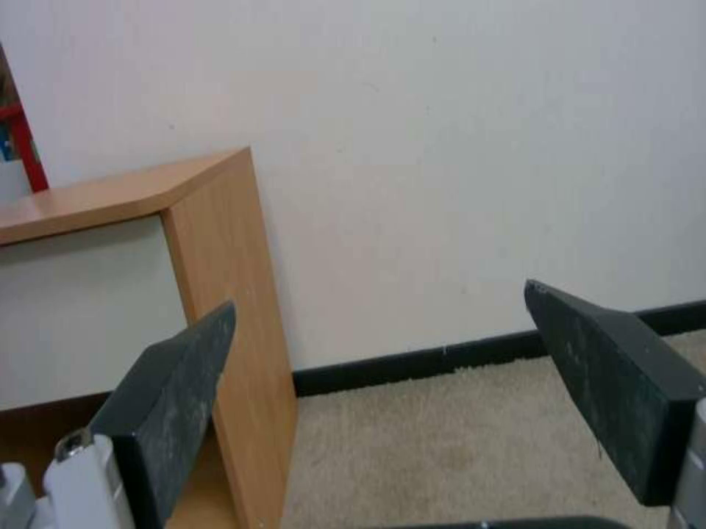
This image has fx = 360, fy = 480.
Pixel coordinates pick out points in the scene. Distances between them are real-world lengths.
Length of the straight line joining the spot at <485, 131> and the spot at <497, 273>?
around 24.4 cm
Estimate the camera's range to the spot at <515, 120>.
around 72.5 cm
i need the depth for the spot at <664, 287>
around 84.6 cm
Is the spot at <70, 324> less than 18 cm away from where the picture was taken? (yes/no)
no
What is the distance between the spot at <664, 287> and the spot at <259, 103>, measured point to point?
around 97.2 cm
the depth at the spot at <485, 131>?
around 72.9 cm
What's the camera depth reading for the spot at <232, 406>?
around 46.9 cm
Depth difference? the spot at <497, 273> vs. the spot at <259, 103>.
around 12.3 cm
